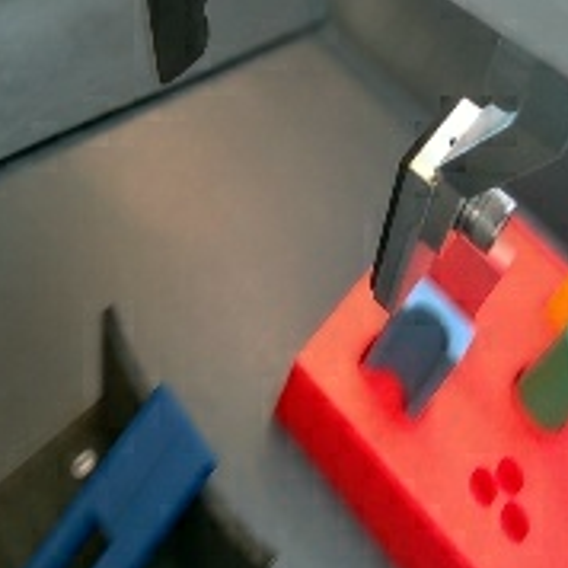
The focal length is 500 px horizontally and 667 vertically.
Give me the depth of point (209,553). That's 0.248 metres.
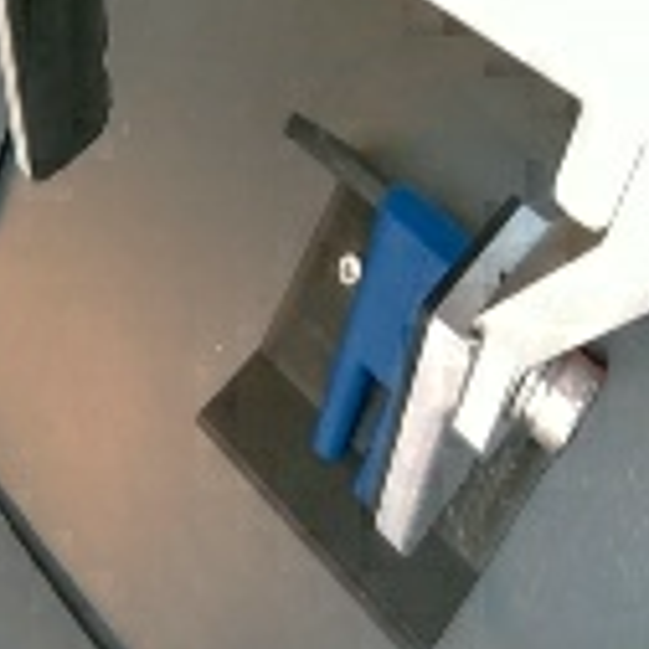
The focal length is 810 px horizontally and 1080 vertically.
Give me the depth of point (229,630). That's 0.378 metres.
